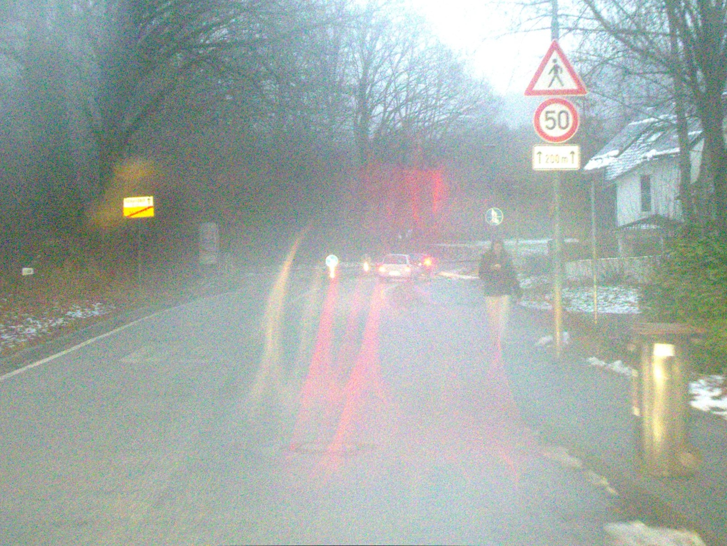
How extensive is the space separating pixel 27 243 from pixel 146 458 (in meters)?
29.3

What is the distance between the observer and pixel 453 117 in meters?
20.2

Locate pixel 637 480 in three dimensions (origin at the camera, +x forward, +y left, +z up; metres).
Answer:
(9.80, -1.72, -1.29)

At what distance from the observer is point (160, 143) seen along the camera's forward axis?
44569 mm

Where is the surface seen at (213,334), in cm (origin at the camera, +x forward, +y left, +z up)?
(4493, 434, -177)

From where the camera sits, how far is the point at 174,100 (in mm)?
42781

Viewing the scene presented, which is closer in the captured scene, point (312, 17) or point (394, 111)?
point (394, 111)

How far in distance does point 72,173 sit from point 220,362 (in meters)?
7.05

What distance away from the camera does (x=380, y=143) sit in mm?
20090

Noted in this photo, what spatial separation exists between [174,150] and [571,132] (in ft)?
85.3

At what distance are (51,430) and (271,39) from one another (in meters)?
30.7

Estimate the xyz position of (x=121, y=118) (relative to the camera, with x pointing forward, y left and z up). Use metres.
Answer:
(42.20, 6.59, 4.18)

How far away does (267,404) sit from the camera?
1595cm

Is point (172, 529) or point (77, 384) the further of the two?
point (77, 384)

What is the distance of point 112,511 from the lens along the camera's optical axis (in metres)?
9.29

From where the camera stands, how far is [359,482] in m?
10.8

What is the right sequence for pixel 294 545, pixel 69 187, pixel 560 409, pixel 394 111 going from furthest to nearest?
1. pixel 69 187
2. pixel 394 111
3. pixel 560 409
4. pixel 294 545

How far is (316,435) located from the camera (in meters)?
13.4

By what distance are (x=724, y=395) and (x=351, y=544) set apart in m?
6.73

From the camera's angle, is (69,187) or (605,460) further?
(69,187)

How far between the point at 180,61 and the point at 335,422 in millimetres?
24698

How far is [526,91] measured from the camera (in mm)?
20101

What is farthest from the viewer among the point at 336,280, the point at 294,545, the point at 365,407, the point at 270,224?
the point at 336,280
